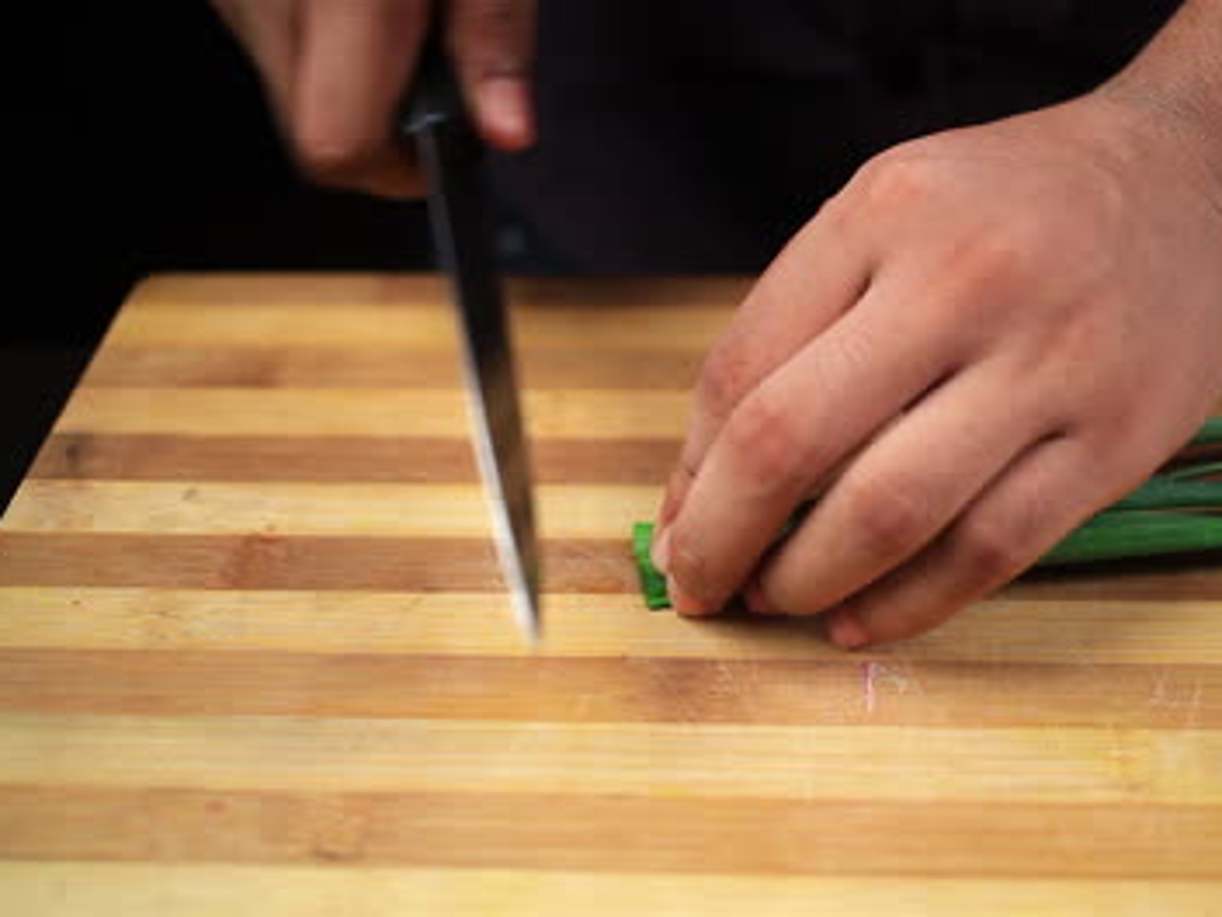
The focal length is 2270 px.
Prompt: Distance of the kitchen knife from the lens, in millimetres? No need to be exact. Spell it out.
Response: five hundred thirty-two millimetres

